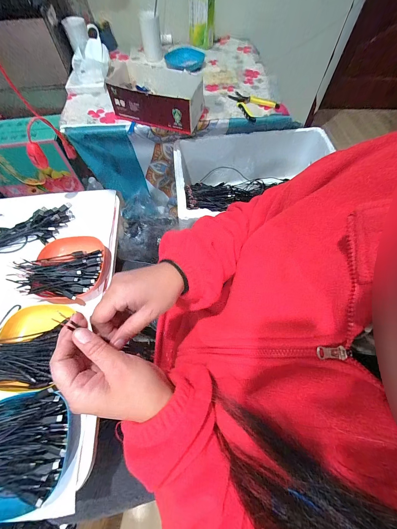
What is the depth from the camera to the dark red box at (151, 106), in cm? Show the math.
Opposite edges: (106, 87), (203, 105)
Physical span across the line of sight ≈ 29.7 cm
Span in the image = √((203 − 106)² + (105 − 87)²) = 99 px
Focal length ≈ 220 px
Distance = focal length × physical span ÷ span in the image = 220 × 29.7 ÷ 99 = 66.0 cm
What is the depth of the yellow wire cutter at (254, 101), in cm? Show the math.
Opposite edges: (227, 95), (279, 108)
Physical span across the line of sight ≈ 17.2 cm
Span in the image = √((279 − 227)² + (108 − 95)²) = 54 px
Distance = focal length × physical span ÷ span in the image = 220 × 17.2 ÷ 54 = 70.1 cm
